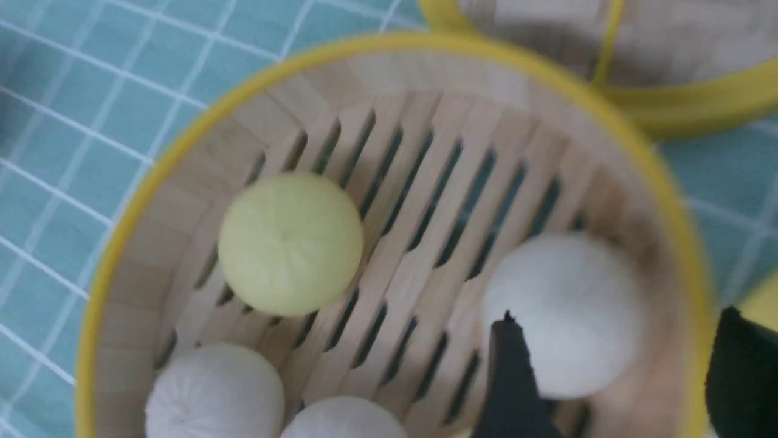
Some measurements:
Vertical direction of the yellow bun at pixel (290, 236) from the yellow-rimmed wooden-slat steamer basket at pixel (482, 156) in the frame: down
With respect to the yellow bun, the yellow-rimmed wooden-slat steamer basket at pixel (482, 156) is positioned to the right in the frame.
